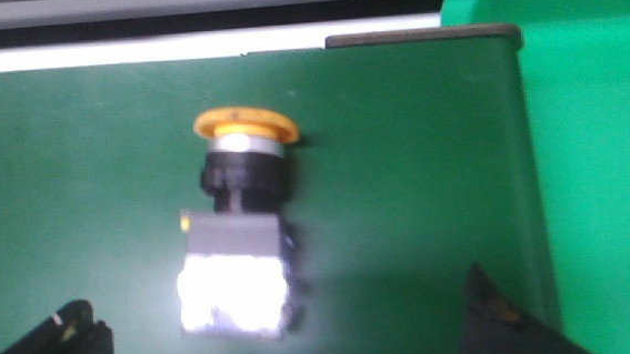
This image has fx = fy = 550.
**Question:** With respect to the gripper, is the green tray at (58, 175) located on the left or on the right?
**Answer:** left

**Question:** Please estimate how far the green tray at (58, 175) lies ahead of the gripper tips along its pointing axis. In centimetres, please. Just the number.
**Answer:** 11.2

